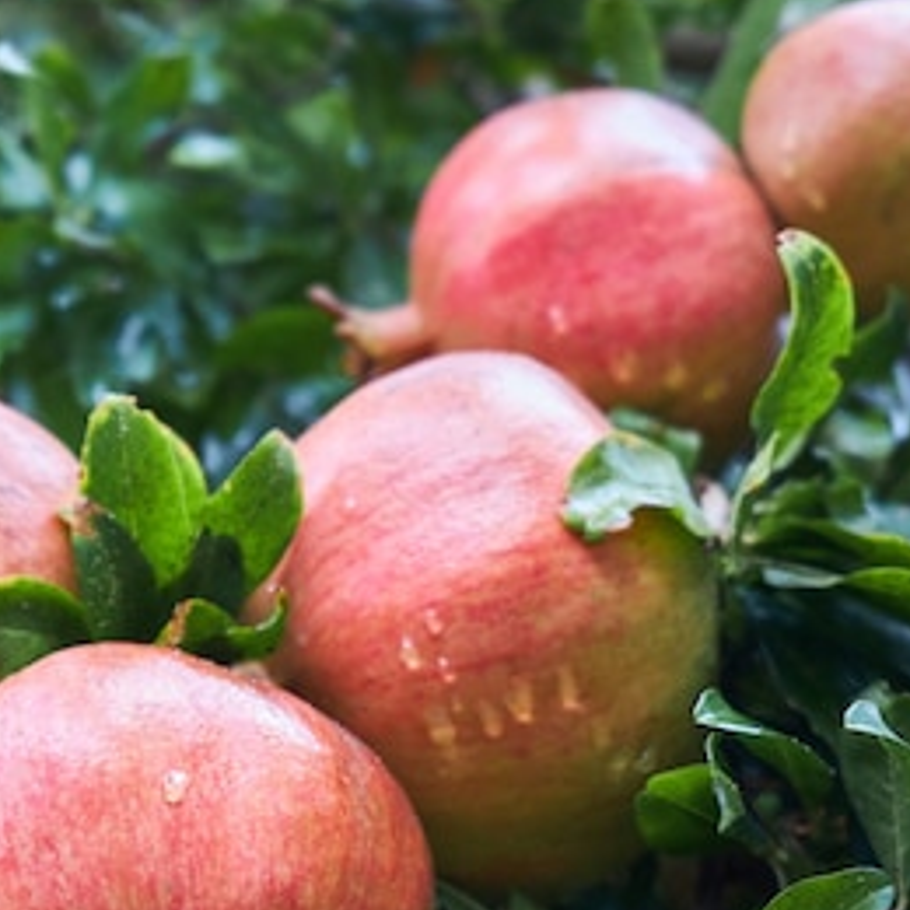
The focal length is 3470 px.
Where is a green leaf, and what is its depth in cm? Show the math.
Position in the image: (803, 358)
Edges: (743, 502), (827, 246)
Size in pixels = sqrt((827 - 743)^2 + (502 - 246)^2) = 269 px
Physical size: about 4.6 cm
Depth = focal length * physical size / size in pixels = 3470 * 4.6 / 269 = 59.3 cm
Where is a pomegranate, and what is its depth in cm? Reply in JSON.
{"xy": [159, 894], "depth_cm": 52.5}
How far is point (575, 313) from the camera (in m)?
0.635
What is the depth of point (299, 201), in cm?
78.6
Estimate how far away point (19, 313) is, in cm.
72.6
